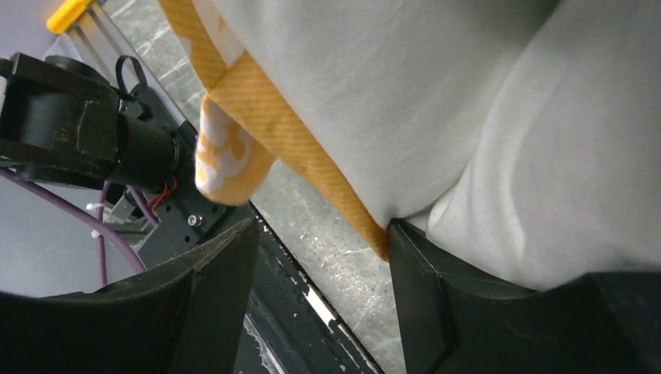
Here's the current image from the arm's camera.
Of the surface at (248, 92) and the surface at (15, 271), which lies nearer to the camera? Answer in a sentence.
The surface at (248, 92) is nearer the lens.
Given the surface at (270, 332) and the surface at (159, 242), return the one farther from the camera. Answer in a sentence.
The surface at (159, 242) is further away.
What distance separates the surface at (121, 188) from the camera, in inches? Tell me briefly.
Roughly 13.6 inches from the viewpoint.
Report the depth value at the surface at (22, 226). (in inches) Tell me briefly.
Maybe 16.6 inches.
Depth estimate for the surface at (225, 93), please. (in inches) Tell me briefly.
4.3 inches from the camera.
